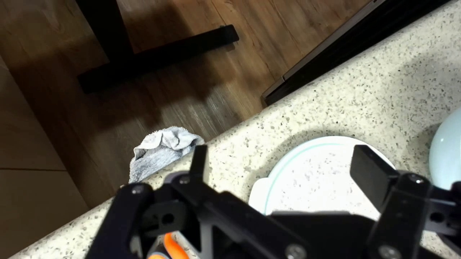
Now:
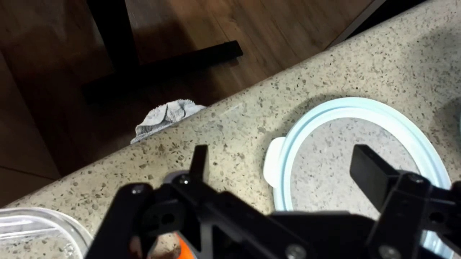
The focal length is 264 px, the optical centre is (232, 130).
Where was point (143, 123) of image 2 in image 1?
[140, 146]
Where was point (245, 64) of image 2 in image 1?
[241, 48]
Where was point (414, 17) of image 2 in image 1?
[398, 44]
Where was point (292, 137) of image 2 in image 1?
[275, 174]
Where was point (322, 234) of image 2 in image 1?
on the gripper
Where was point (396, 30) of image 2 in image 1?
[379, 59]
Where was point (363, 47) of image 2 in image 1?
[346, 80]
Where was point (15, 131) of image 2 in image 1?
[17, 128]
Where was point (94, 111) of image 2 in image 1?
[92, 100]
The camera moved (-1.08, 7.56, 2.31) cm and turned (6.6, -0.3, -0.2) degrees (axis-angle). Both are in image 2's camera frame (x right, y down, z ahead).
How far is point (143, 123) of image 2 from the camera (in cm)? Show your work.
In image 1: (140, 146)
Lens distortion: small
With the camera's turn undone = (140, 146) rotated by (-6.6, 0.3, 0.2) degrees = (140, 176)
Parallax in y = 176 - 123 = 53 px
Pixels from centre = 176 - 130 = 46 px
Depth = (focal length × move down - pixels from centre × move ahead) / parallax = (264 × 7.56 - 46 × 2.31) / 53 = (1995.84 - 106.26) / 53 = 1889.58 / 53 = 35.7 cm
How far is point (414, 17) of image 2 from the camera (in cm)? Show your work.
In image 1: (398, 44)
Lens distortion: small
With the camera's turn undone = (398, 44) rotated by (-6.6, 0.3, 0.2) degrees = (395, 77)
Parallax in y = 77 - 17 = 60 px
Pixels from centre = 77 - 130 = -53 px
Depth = (focal length × move down - pixels from centre × move ahead) / parallax = (264 × 7.56 - (-53) × 2.31) / 60 = (1995.84 - (-122.43)) / 60 = 2118.27 / 60 = 35.3 cm
